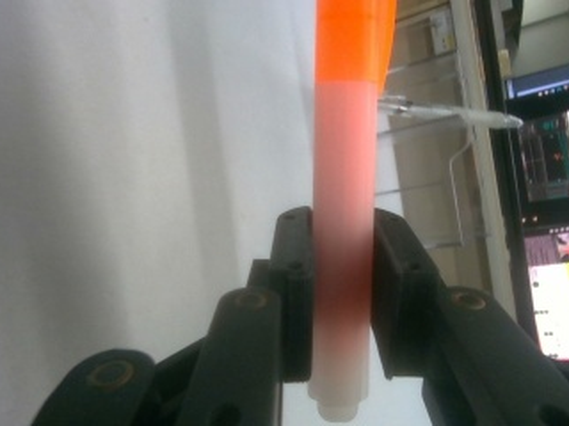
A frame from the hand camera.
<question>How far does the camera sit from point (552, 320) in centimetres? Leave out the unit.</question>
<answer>187.0</answer>
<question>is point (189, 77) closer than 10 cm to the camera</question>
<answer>no</answer>
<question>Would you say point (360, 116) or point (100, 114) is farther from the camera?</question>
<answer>point (100, 114)</answer>
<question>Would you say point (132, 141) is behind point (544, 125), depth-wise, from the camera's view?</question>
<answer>no</answer>
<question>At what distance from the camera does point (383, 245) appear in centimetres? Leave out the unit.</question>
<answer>8.2</answer>
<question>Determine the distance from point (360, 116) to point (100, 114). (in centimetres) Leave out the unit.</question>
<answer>9.5</answer>
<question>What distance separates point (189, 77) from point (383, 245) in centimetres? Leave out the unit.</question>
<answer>12.9</answer>
